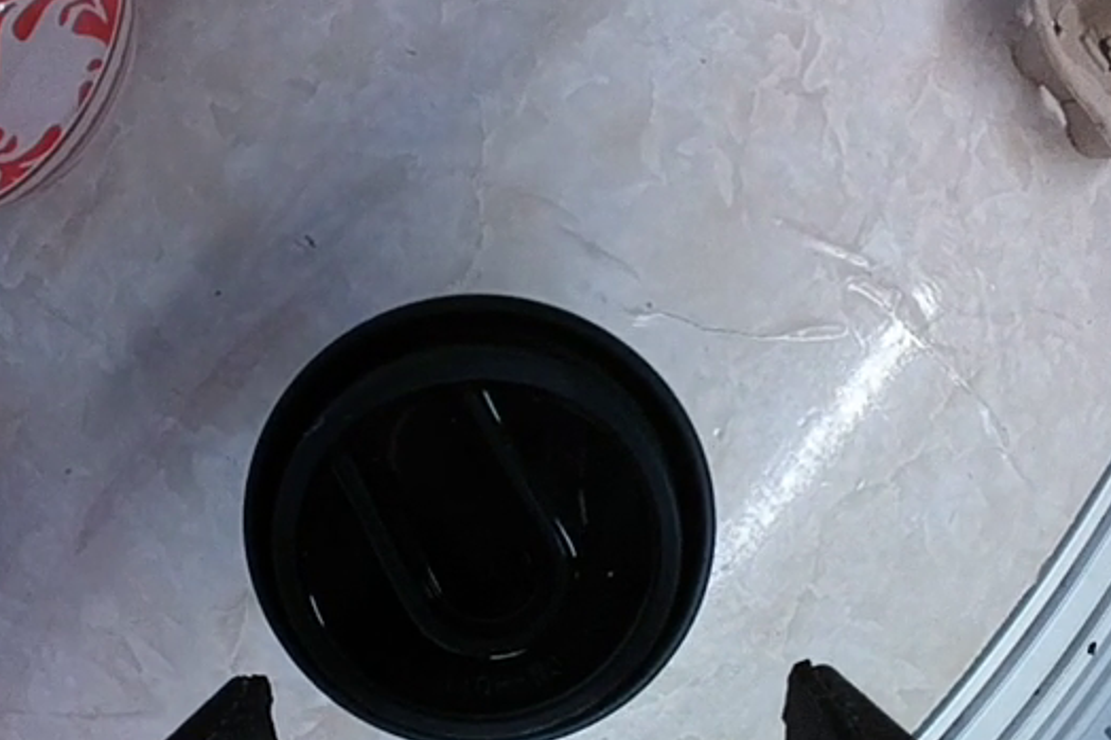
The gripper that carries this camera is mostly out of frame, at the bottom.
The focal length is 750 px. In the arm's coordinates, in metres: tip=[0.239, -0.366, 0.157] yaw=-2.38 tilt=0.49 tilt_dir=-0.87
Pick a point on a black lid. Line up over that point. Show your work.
Black lid: at (480, 492)
Spot straight below the gripper: (524, 643)
Offset right in the image ≈ -0.006 m
Offset up in the image ≈ 0.027 m
Image right, in the arm's axes = (cos(yaw), sin(yaw)) = (cos(-2.38), sin(-2.38)) = (-0.724, -0.690)
Image up, in the arm's axes = (-sin(yaw), cos(yaw)) = (0.690, -0.724)
Move = offset right * image right + offset up * image up = -0.006 * (-0.724, -0.690) + 0.027 * (0.690, -0.724) = (0.023, -0.015) m
New position = tip + move = (0.239, -0.366) + (0.023, -0.015) = (0.262, -0.381) m
Length of the move = sqrt(0.023^2 + (-0.015)^2) = 0.027 m
Lined up already (within 0.02 m)? 0.027 >= 0.02, so no
